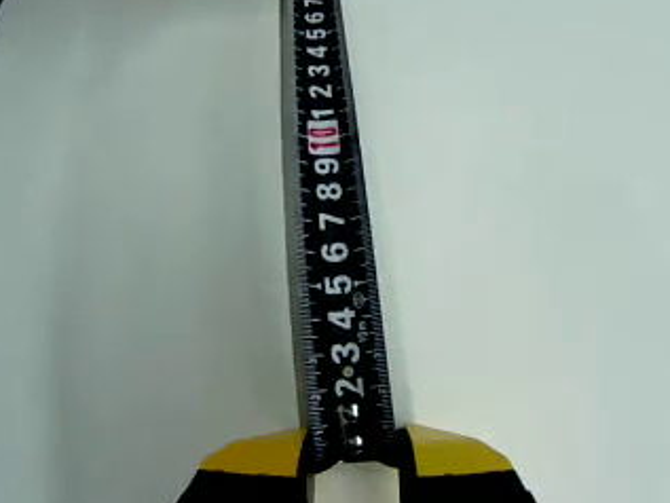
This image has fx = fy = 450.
In camera coordinates, the blade at (x=328, y=187) has a depth of 5.6 in.
Of pixel (x=542, y=351) and pixel (x=20, y=62), the shallower in depth is pixel (x=542, y=351).
Along the camera's viewing axis, pixel (x=499, y=387) is 5.3 in out.
